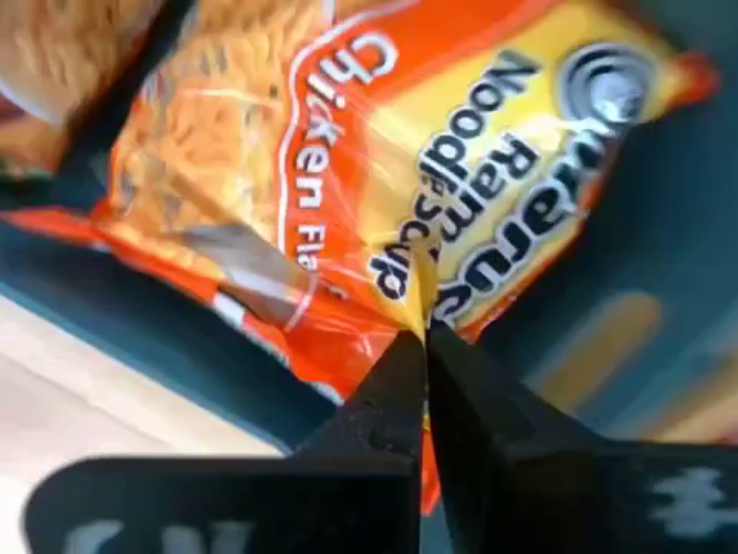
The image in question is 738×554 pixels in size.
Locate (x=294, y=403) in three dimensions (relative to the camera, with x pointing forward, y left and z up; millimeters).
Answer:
(142, 21, -36)

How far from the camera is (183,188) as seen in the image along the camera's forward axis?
0.114 meters

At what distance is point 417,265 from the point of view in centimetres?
10.7

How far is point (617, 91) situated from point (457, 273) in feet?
0.168

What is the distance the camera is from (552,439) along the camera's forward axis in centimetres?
6.1

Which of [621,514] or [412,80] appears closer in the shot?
[621,514]

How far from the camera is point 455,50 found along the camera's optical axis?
0.339 feet

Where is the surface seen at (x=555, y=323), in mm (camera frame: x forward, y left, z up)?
(146, -54, -14)

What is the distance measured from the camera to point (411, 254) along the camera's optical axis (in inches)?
4.19

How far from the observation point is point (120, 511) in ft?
0.119

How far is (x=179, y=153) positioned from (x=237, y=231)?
0.022m

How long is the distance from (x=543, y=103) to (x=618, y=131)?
0.018 meters

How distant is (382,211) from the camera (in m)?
0.108

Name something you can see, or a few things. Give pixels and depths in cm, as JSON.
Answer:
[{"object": "orange chicken-flavour packet", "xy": [385, 202], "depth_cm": 10.8}]

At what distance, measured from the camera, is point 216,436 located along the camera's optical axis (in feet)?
0.633

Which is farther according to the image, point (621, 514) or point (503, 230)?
point (503, 230)

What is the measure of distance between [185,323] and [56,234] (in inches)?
1.52

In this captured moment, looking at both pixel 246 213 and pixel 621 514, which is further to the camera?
pixel 246 213
